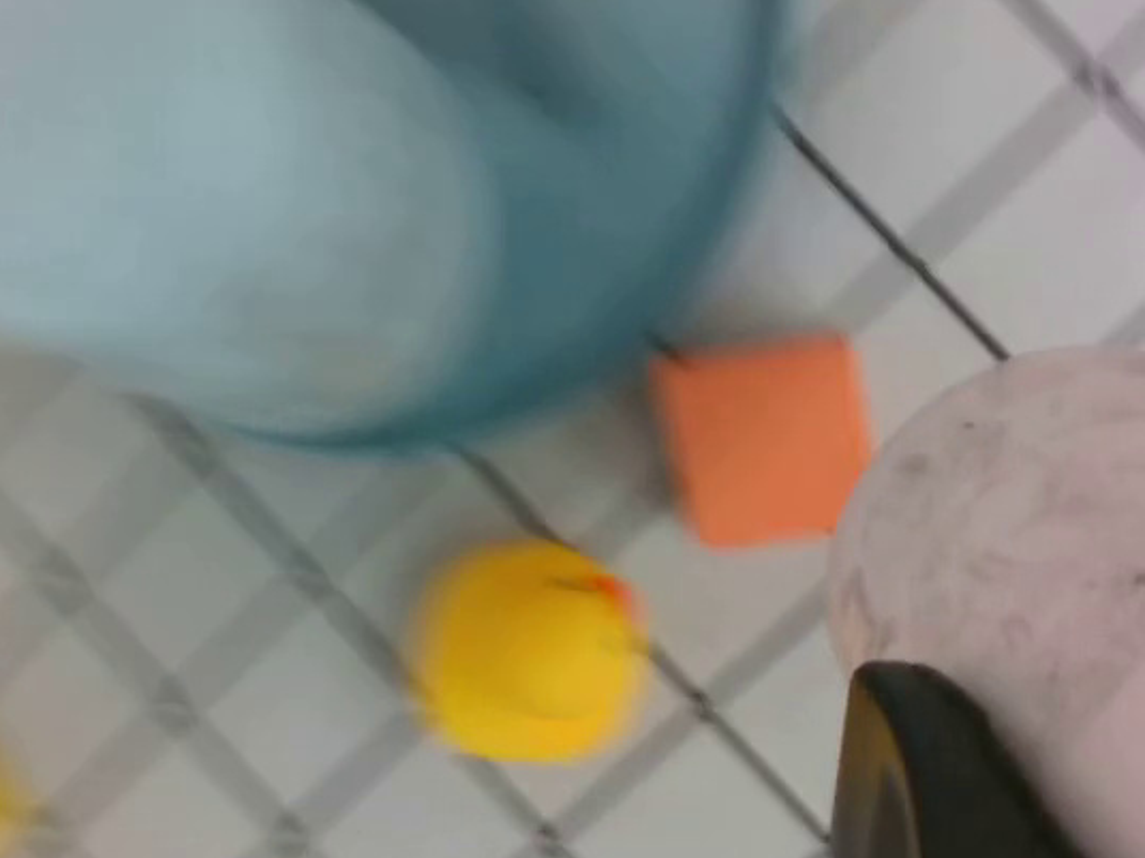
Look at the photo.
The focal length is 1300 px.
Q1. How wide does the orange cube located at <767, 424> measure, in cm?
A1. 3.9 cm

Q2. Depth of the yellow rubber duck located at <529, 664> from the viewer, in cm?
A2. 27.2 cm

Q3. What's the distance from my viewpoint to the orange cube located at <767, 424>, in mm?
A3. 266 mm

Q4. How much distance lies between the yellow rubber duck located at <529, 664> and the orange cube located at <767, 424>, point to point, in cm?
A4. 7.0 cm

